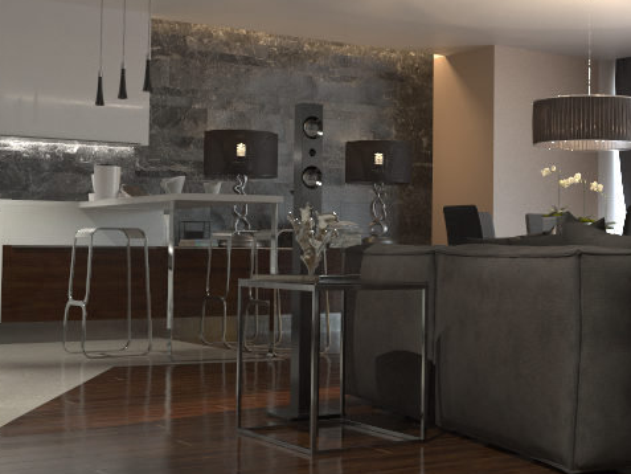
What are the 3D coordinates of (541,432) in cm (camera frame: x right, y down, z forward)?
(69, 60, 354)

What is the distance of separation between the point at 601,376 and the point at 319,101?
23.8ft

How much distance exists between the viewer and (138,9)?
9209 mm

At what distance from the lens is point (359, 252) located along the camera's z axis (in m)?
5.21

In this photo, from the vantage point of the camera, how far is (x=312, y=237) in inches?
172

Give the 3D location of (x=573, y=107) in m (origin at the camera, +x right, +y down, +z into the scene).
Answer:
(1.71, -0.86, 7.58)

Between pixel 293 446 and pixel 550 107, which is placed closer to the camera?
pixel 293 446

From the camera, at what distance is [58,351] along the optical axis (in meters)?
7.92

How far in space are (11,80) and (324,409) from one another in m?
4.92

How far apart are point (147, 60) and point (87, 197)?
220 cm

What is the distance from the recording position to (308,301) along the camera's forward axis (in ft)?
15.7

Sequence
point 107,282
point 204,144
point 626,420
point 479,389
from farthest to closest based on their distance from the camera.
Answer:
1. point 204,144
2. point 107,282
3. point 479,389
4. point 626,420

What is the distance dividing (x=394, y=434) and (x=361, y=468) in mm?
617

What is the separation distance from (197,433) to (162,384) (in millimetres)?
1622

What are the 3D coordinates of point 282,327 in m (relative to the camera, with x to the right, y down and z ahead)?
(-0.25, 0.72, 9.51)

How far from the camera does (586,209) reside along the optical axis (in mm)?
10762

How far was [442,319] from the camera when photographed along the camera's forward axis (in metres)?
4.23

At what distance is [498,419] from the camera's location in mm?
3798

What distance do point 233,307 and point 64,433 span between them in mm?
4829

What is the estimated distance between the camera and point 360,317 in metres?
5.00

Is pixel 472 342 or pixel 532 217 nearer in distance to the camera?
pixel 472 342

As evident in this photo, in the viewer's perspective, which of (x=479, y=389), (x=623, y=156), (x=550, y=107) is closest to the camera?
(x=479, y=389)

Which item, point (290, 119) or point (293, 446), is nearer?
point (293, 446)
